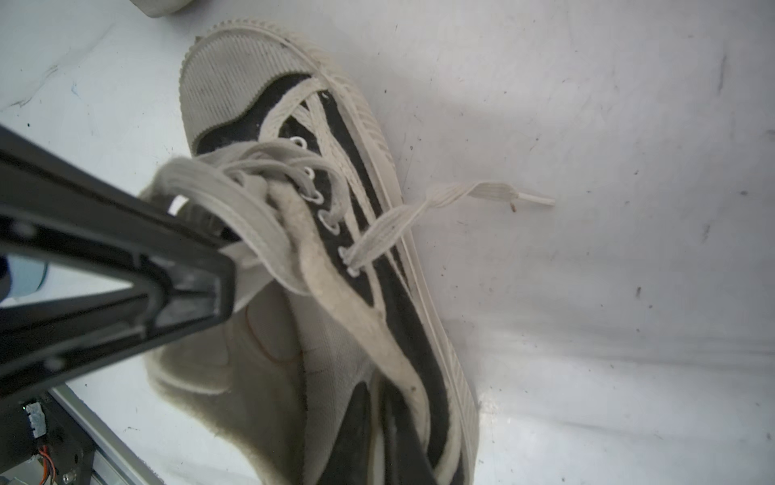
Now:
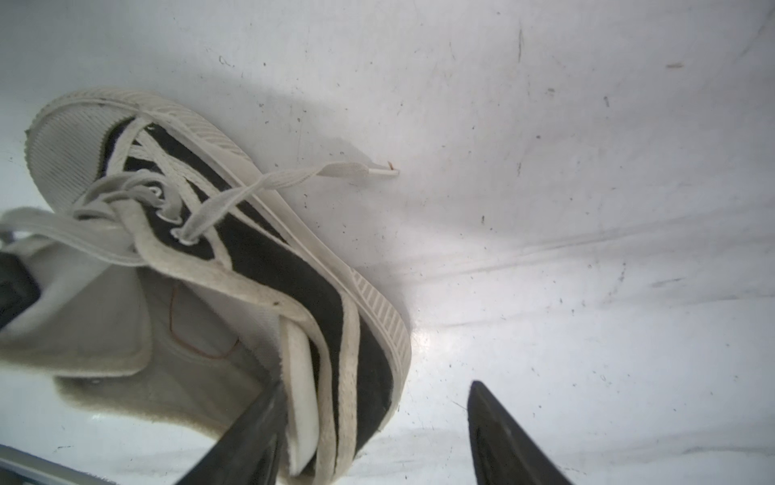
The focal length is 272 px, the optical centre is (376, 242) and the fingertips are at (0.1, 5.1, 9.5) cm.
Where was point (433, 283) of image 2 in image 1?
[548, 359]
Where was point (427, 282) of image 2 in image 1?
[540, 357]
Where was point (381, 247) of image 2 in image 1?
[486, 302]
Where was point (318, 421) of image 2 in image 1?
out of view
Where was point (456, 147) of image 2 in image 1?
[608, 194]
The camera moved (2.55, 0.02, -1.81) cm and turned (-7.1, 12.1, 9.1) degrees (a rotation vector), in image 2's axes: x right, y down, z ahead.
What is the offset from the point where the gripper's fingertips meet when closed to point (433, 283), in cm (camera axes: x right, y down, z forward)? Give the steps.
In image 1: (548, 359)
Lens distortion: small
Without the rotation = (548, 359) rotated by (7.1, -12.1, -9.1) degrees = (483, 291)
Parallax in x = 483 - 433 = 50 px
Pixels from centre = 483 - 376 = 107 px
Depth = (focal length · move right - pixels from centre · move ahead) / parallax = (272 · 2.55 - 107 · (-1.81)) / 50 = (693.6 - (-193.67)) / 50 = 887.27 / 50 = 17.7 cm
Right of the camera ≈ 3.7 cm
Down from the camera ≈ 2.5 cm
Offset = (right, down, depth) - fingertips = (3.7, 2.5, 17.7) - (0.1, 5.1, 9.5) = (3.6, -2.6, 8.2) cm
If I closed now, would that point be between the fingertips? no
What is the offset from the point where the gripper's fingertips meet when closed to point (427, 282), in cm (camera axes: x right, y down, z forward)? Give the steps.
In image 1: (540, 357)
Lens distortion: small
Without the rotation = (540, 357) rotated by (7.1, -12.1, -9.1) degrees = (477, 291)
Parallax in x = 477 - 427 = 50 px
Pixels from centre = 477 - 376 = 101 px
Depth = (focal length · move right - pixels from centre · move ahead) / parallax = (272 · 2.55 - 101 · (-1.81)) / 50 = (693.6 - (-182.81)) / 50 = 876.41 / 50 = 17.5 cm
Right of the camera ≈ 3.3 cm
Down from the camera ≈ 2.4 cm
Offset = (right, down, depth) - fingertips = (3.3, 2.4, 17.5) - (0.1, 5.1, 9.5) = (3.2, -2.7, 8.0) cm
If I closed now, would that point be between the fingertips? no
